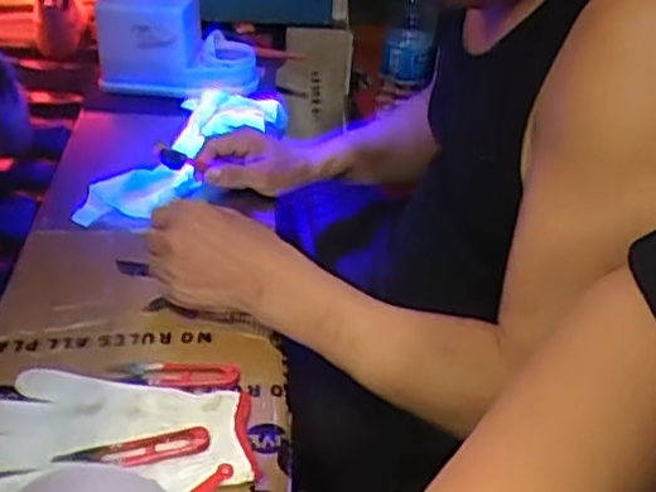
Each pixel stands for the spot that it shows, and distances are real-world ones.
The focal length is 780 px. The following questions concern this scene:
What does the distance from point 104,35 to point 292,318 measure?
649 millimetres

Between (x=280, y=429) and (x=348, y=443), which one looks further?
(x=348, y=443)

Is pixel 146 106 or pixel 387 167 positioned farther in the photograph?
pixel 146 106

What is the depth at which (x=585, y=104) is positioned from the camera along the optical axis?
18.66 inches

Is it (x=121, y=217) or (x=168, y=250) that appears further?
(x=121, y=217)

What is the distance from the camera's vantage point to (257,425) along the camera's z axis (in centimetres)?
59.1

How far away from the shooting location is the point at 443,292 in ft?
2.928

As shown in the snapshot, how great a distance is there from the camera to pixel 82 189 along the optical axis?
0.843 meters

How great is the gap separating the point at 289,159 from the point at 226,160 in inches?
2.73

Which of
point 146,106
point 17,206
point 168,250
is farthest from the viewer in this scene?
point 146,106

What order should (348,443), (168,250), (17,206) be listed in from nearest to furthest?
(168,250)
(348,443)
(17,206)

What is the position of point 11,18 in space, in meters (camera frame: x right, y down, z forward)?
(-0.557, -0.401, 1.382)

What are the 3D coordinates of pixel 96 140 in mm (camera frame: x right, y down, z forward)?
(-324, -147, 1096)

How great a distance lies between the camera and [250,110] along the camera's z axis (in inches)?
41.19

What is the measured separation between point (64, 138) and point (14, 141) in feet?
0.212

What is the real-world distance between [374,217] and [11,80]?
507 mm

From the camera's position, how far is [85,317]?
67.2 centimetres

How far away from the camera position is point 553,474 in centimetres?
26.6

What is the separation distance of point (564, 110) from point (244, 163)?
16.48 inches

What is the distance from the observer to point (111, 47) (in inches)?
42.60

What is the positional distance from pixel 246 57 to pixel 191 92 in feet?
0.461

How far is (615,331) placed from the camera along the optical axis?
325mm

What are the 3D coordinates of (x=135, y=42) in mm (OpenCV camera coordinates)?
(-266, -282, 1084)
